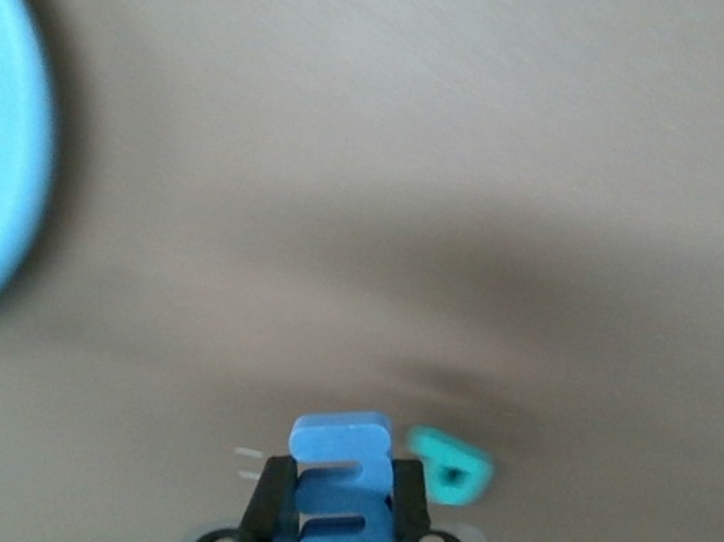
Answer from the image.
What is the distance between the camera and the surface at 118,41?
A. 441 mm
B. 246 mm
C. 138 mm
B.
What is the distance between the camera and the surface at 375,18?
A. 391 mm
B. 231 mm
B.
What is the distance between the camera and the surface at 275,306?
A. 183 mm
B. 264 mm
B.
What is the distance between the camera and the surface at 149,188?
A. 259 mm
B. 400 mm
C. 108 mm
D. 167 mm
A.
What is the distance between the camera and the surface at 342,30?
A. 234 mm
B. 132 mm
A.
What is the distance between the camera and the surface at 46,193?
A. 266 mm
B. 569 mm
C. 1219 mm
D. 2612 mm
A.
